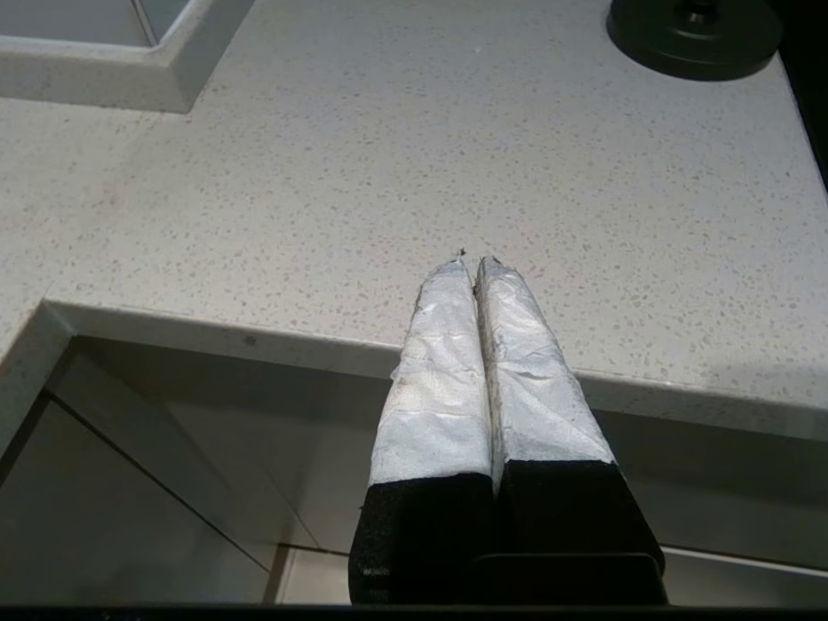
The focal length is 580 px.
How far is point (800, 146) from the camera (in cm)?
41.7
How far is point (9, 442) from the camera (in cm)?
33.8
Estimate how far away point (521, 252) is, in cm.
36.4
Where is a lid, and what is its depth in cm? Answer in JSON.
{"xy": [694, 28], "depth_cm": 47.5}
